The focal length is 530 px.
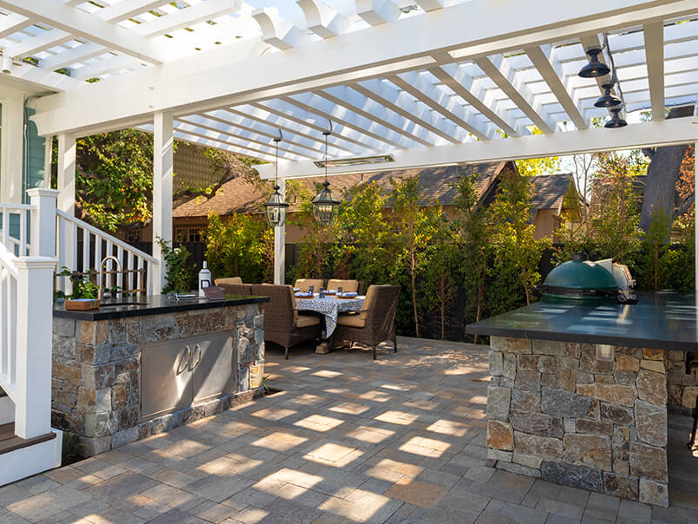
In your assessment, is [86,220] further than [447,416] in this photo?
Yes

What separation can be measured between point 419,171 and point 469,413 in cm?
1059

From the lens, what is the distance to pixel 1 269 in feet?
10.7

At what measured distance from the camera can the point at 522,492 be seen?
2966 mm

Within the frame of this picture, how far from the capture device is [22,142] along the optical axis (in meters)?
6.78

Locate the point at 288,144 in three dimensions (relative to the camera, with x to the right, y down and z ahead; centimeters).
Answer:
(-94, -183, 816)

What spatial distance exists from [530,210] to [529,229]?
1.00ft

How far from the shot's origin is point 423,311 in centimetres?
869

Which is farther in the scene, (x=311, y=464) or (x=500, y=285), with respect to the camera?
(x=500, y=285)

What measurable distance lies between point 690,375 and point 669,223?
11.9ft

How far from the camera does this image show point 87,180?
29.1 feet

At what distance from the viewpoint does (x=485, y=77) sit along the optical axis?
5.33 m

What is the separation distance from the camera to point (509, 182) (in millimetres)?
7676

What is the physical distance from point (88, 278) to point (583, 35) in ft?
13.8

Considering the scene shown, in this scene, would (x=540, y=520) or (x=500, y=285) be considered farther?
(x=500, y=285)

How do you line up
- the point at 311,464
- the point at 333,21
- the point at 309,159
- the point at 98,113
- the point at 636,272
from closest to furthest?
the point at 311,464 → the point at 333,21 → the point at 98,113 → the point at 636,272 → the point at 309,159

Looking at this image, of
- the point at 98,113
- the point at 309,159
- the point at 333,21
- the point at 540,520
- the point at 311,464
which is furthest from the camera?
the point at 309,159

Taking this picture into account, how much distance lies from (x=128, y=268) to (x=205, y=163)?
1005 centimetres

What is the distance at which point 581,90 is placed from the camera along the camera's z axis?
572cm

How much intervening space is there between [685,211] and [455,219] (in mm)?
6806

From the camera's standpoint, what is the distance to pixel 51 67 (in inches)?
226

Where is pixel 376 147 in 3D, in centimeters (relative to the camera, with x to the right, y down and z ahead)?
(43, -176, 802)

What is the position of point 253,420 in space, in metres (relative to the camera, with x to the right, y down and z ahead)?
(-0.74, 1.24, 4.19)
